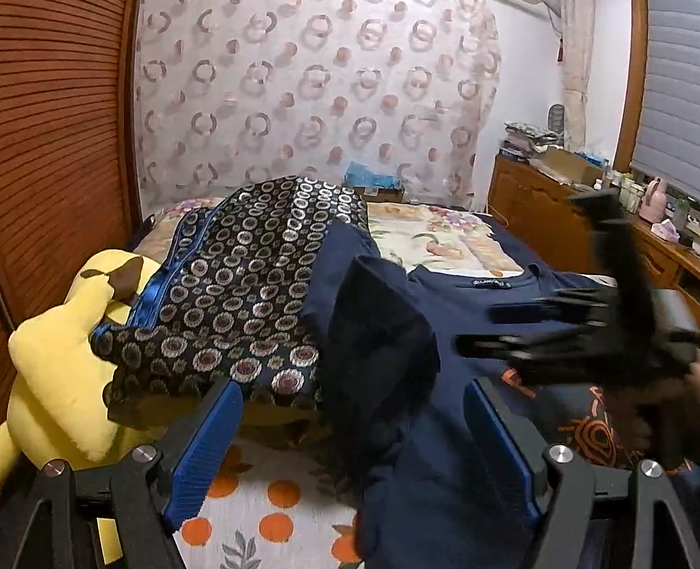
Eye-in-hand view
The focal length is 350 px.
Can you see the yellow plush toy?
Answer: yes
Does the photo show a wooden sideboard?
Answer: yes
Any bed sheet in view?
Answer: yes
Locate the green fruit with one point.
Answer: not in frame
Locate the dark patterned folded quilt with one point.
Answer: (x=248, y=278)
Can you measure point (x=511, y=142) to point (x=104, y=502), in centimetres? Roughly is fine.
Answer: 255 cm
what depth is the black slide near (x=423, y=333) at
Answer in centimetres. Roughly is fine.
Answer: can't see any black slide
